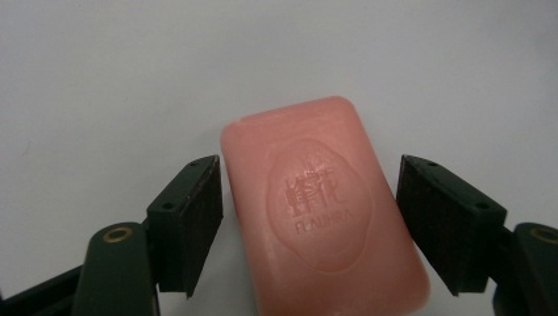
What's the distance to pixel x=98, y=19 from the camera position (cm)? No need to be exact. 16cm
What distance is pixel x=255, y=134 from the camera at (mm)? 100mm
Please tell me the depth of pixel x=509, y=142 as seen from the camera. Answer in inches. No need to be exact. 5in
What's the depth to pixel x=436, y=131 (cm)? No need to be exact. 13cm
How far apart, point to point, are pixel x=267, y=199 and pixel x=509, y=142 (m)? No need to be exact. 0.12m
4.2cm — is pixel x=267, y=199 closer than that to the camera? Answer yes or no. no
